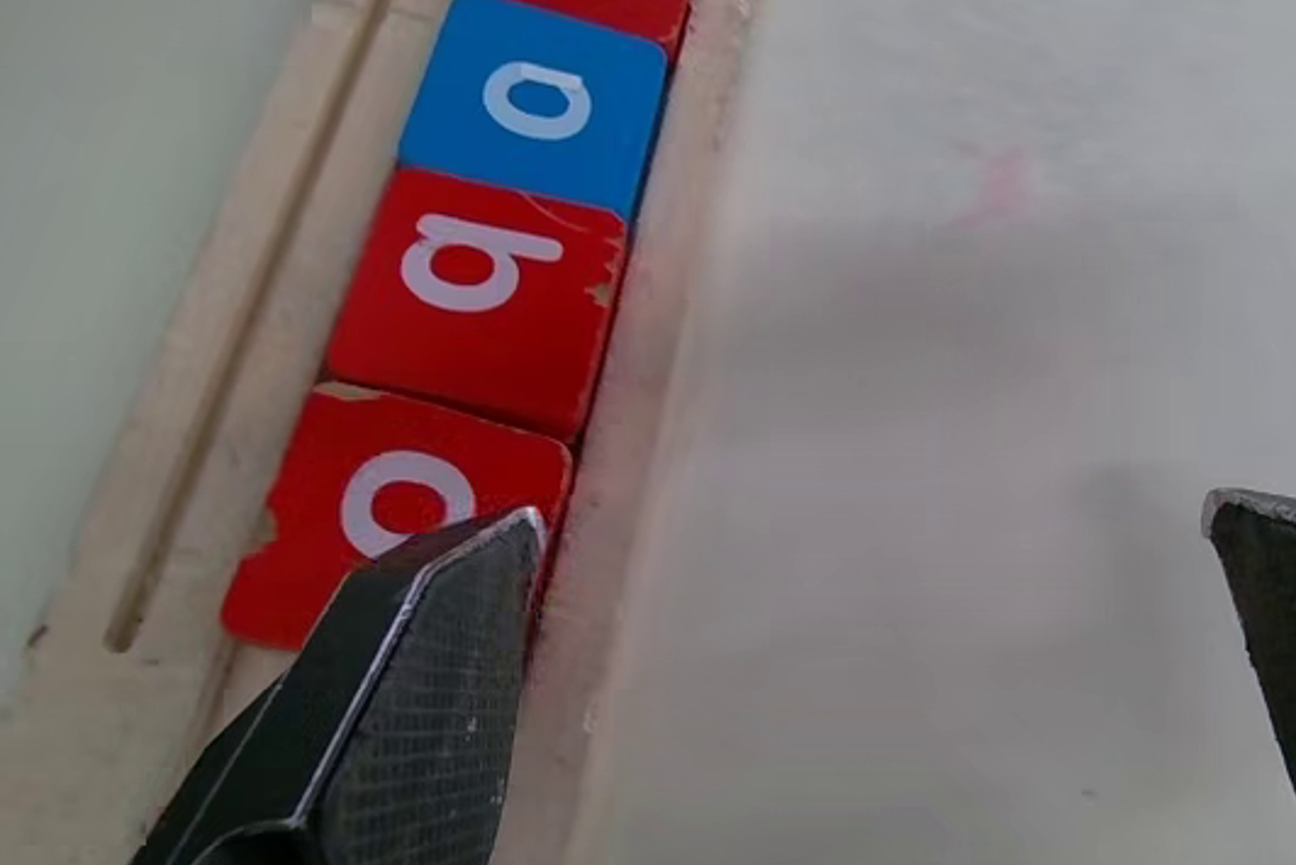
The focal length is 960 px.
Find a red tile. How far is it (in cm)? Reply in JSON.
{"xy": [481, 300], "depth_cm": 12.2}
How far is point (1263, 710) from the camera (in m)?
0.12
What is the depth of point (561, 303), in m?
0.12
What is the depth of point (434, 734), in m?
0.07
